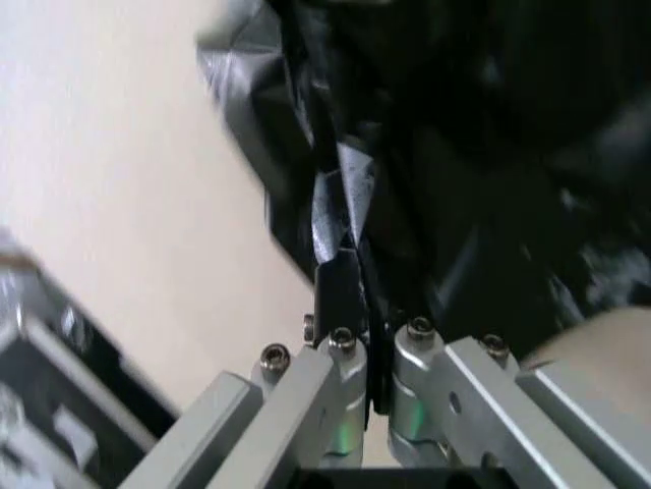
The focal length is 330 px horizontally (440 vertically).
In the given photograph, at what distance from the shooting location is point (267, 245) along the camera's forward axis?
0.364 metres

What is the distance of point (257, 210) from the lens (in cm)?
34.8
